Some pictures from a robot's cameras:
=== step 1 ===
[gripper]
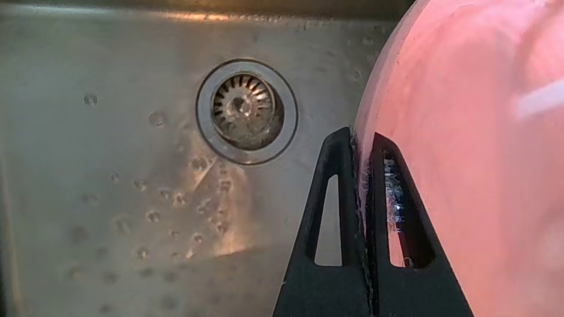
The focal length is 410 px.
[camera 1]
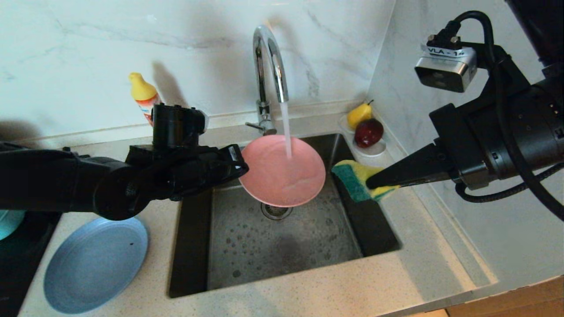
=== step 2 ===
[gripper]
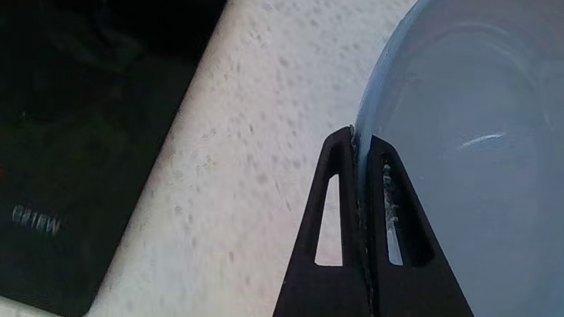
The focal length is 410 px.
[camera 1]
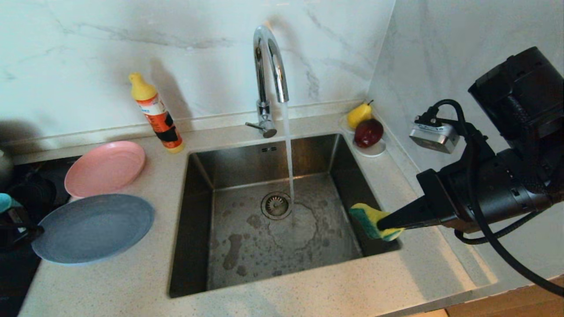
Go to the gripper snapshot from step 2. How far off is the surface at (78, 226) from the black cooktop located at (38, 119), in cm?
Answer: 5.4 cm
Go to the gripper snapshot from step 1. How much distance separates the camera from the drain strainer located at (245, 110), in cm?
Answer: 44.3 cm
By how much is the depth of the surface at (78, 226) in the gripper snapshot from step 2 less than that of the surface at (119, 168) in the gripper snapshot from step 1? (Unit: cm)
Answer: 18.2 cm
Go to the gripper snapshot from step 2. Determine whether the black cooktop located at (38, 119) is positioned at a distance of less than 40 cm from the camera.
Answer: yes
